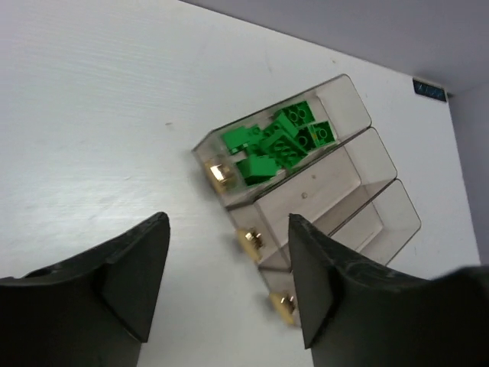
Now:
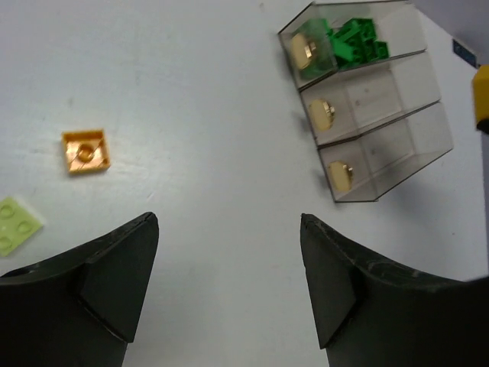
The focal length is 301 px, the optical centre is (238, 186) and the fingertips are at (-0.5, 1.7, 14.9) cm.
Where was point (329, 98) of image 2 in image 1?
[255, 225]
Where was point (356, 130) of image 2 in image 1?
[287, 263]
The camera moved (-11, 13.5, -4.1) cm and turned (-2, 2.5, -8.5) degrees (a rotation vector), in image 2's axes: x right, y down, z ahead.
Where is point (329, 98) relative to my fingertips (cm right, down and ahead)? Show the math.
In image 1: (255, 225)
Lens distortion: small
With the camera's turn undone = (255, 225) rotated by (2, -2.5, 8.5) degrees = (237, 215)
Shift in y = 215 − 98 = 117 px
Pixels from centre = 215 − 186 = 29 px
Depth = (focal length × move down − pixels from centre × move ahead) ÷ shift = (301 × 13.5 − 29 × (-4.1)) ÷ 117 = (4063.5 − (-118.9)) ÷ 117 = 4182.4 ÷ 117 = 35.7 cm
Right of the camera = (x − centre x) × depth ÷ focal length = (329 − 238) × 35.7 ÷ 301 = 10.8 cm
Down from the camera = (y − centre y) × depth ÷ focal length = (98 − 186) × 35.7 ÷ 301 = -10.4 cm
Offset = (right, down, depth) − fingertips = (10.8, -10.4, 35.7) − (-0.5, 1.7, 14.9) = (11.3, -12.1, 20.8) cm
Between the fingers? no
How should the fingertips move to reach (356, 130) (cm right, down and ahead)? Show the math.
In image 1: (287, 263)
Lens distortion: small
With the camera's turn undone = (287, 263) rotated by (2, -2.5, 8.5) degrees = (262, 257)
Shift in y = 257 − 130 = 127 px
Pixels from centre = 257 − 186 = 71 px
Depth = (focal length × move down − pixels from centre × move ahead) ÷ shift = (301 × 13.5 − 71 × (-4.1)) ÷ 127 = (4063.5 − (-291.1)) ÷ 127 = 4354.6 ÷ 127 = 34.3 cm
Right of the camera = (x − centre x) × depth ÷ focal length = (356 − 238) × 34.3 ÷ 301 = 13.4 cm
Down from the camera = (y − centre y) × depth ÷ focal length = (130 − 186) × 34.3 ÷ 301 = -6.4 cm
Offset = (right, down, depth) − fingertips = (13.4, -6.4, 34.3) − (-0.5, 1.7, 14.9) = (13.9, -8.1, 19.4) cm
Between the fingers? no
